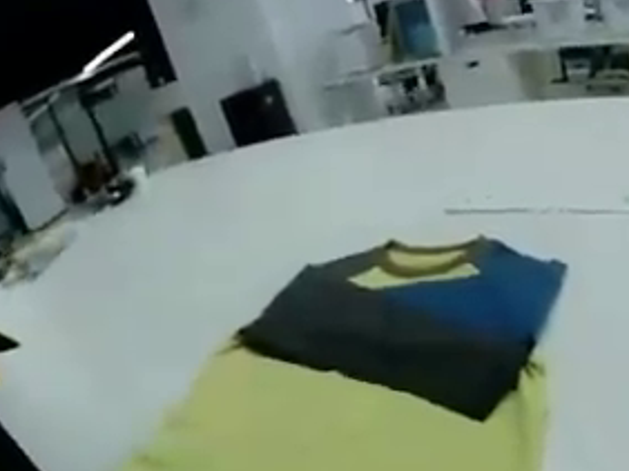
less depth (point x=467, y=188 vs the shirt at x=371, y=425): The shirt at x=371, y=425
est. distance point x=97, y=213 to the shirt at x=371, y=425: 1.70m
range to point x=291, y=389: 0.42m
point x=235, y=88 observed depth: 3.22m
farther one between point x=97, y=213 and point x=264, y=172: Point x=97, y=213
